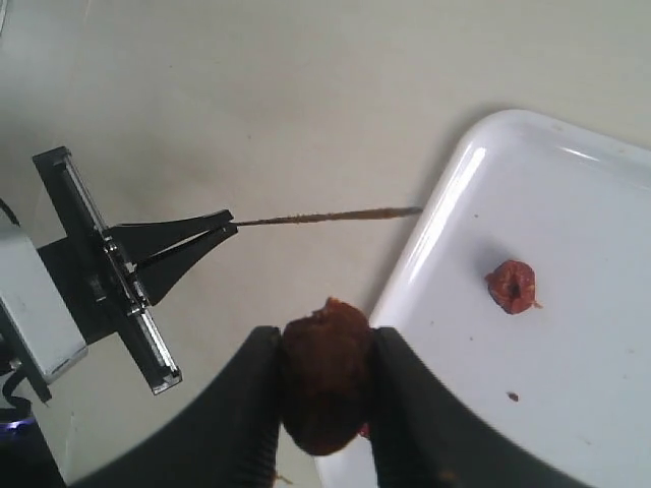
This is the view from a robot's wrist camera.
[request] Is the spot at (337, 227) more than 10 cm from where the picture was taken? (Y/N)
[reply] Y
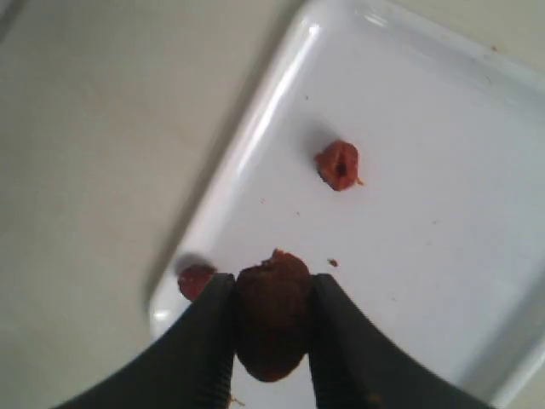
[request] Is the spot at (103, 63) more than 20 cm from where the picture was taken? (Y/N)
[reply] Y
